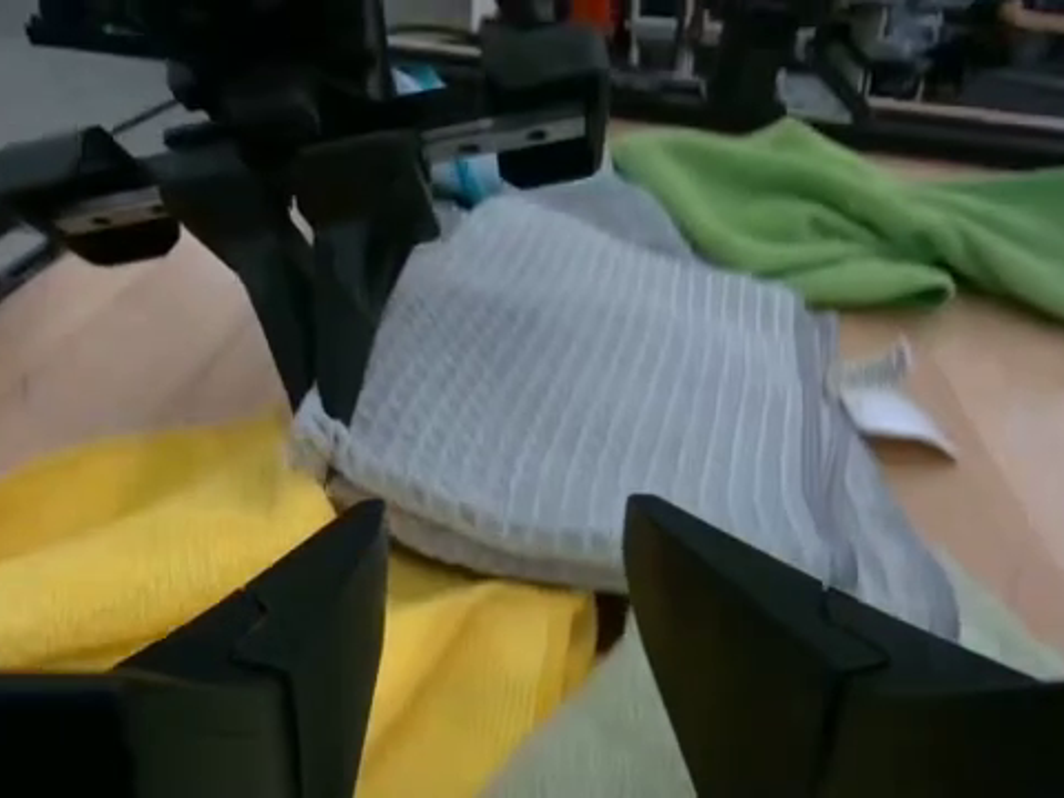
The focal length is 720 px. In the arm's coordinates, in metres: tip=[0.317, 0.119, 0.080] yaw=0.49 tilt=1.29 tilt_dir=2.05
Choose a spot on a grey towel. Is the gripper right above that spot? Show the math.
Grey towel: at (612, 380)
Where the gripper would land: (468, 774)
Gap right in the picture ~ 0.051 m
Gap up in the picture ~ 0.121 m
Picture right, in the arm's axes = (cos(yaw), sin(yaw)) = (cos(0.49), sin(0.49)) = (0.882, 0.471)
Picture up, in the arm's axes = (-sin(yaw), cos(yaw)) = (-0.471, 0.882)
Move = gap right * picture right + gap up * picture up = 0.051 * (0.882, 0.471) + 0.121 * (-0.471, 0.882) = (-0.012, 0.131) m
Target = tip + move = (0.317, 0.119) + (-0.012, 0.131) = (0.305, 0.250) m
Distance to move = sqrt((-0.012)**2 + 0.131**2) = 0.132 m
Lined up (within 0.02 m)? 0.132 >= 0.02, so no
